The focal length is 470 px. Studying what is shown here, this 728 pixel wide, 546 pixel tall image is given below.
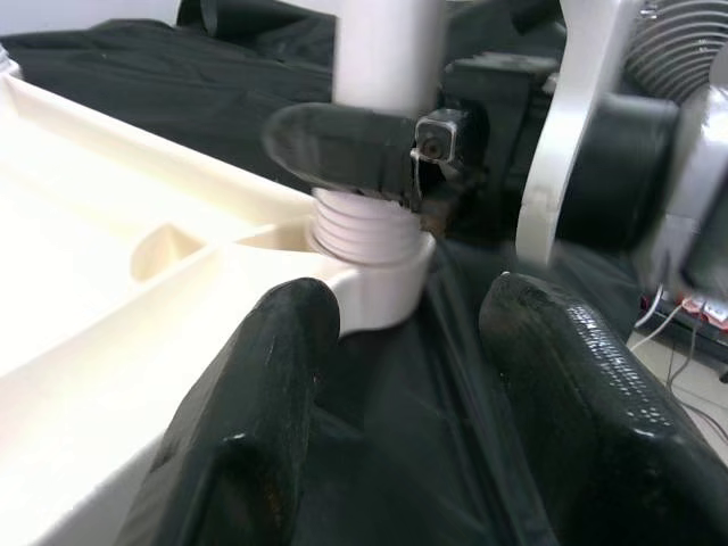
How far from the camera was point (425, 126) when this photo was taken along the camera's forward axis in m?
0.126

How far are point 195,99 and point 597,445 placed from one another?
385mm

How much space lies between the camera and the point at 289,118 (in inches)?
6.05

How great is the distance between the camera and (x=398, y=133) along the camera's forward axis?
0.446 feet

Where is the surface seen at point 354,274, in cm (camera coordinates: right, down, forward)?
(-0.7, 0.1, 17.2)

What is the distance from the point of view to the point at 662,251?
12.5cm

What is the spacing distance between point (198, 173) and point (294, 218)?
0.050 meters

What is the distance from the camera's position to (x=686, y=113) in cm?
12.0

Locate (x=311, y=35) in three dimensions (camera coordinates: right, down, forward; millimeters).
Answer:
(-69, -265, 520)

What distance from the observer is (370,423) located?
15.1 centimetres

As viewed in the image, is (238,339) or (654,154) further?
(654,154)

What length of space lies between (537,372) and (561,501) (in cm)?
1.9

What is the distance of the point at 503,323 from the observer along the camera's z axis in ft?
0.294

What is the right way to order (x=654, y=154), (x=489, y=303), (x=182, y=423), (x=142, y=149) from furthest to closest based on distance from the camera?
1. (x=142, y=149)
2. (x=654, y=154)
3. (x=489, y=303)
4. (x=182, y=423)

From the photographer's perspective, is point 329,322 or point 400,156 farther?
point 400,156

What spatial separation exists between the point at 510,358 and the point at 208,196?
0.160 m

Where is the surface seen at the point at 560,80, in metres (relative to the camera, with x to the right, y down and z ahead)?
(0.048, -0.049, 0.119)

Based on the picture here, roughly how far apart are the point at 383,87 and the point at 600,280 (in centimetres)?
15.0

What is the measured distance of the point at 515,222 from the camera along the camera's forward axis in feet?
0.460

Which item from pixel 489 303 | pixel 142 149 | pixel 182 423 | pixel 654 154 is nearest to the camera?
pixel 182 423

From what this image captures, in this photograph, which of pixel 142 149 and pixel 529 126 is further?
pixel 142 149

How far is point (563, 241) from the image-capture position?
147 mm

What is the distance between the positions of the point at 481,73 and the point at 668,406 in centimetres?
10.5
